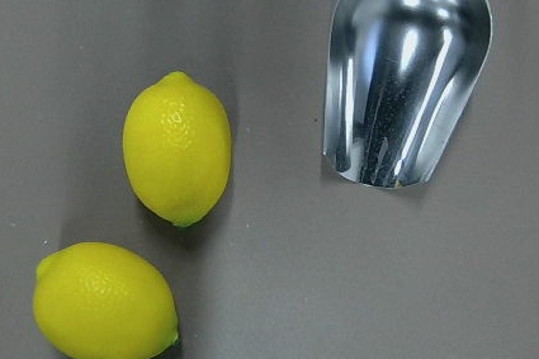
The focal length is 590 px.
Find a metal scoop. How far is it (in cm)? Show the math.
Location: (411, 24)
Opposite edges: (339, 0), (489, 15)
Size in pixels = sqrt((489 - 339)^2 + (15 - 0)^2) = 151 px
Physical size ≈ 9.1 cm
Distance = focal length * physical size / size in pixels = 590 * 9.1 / 151 = 35.6 cm
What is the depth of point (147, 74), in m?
0.396
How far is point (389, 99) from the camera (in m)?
0.368
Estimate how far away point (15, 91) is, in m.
0.396
